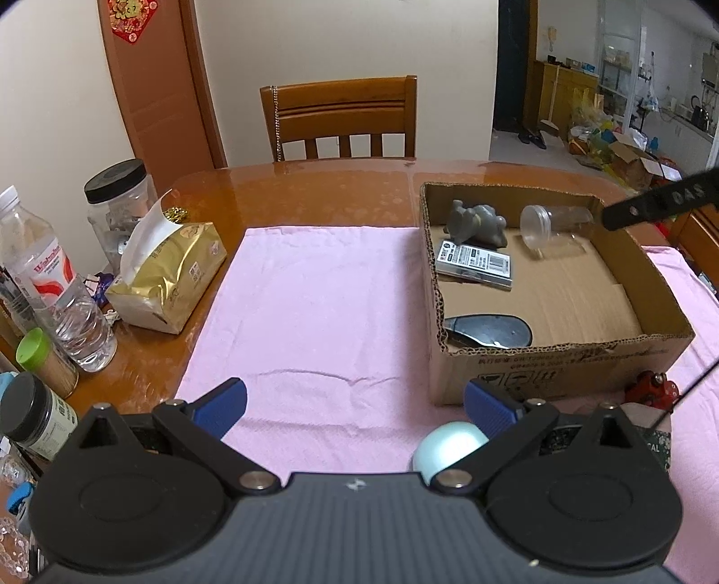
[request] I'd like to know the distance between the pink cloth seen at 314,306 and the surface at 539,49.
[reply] 406 centimeters
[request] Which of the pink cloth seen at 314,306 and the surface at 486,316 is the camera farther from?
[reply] the pink cloth seen at 314,306
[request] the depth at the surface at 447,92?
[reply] 168 centimeters
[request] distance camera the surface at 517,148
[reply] 265 centimeters
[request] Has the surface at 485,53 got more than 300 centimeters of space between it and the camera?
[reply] no
